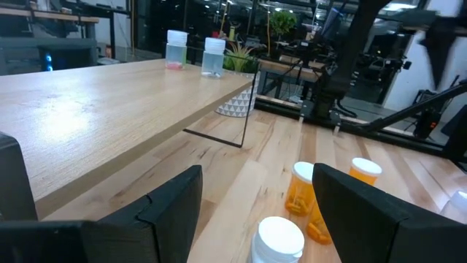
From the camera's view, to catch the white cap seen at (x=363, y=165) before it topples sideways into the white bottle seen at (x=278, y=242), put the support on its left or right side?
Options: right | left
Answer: left
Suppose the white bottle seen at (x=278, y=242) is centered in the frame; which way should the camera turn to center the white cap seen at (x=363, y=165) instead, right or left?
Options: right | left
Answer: right
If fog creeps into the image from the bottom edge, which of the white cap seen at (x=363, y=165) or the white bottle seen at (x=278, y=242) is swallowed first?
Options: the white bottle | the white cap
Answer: the white bottle
